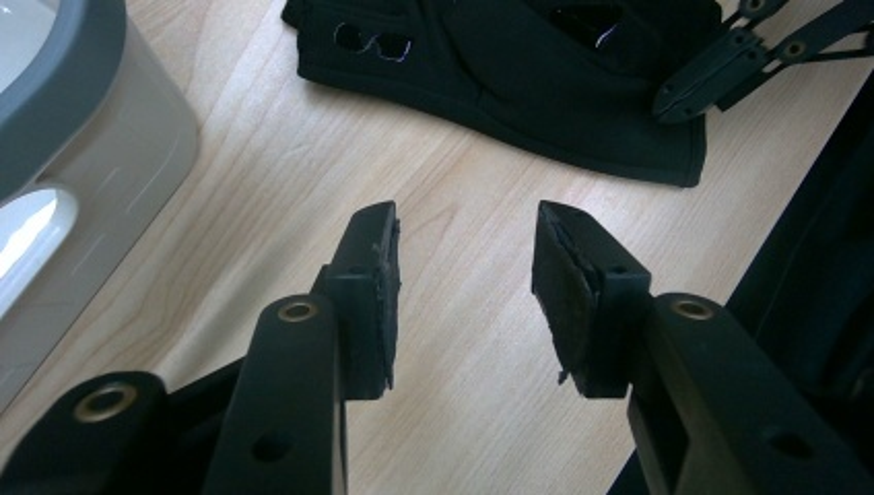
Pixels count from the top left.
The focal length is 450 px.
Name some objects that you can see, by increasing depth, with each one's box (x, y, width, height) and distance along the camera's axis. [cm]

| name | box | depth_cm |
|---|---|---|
| white plastic basket | [0, 0, 198, 410] | 11.1 |
| black folded garment | [282, 0, 439, 188] | 18.7 |
| black fabric | [726, 78, 148, 392] | 24.0 |

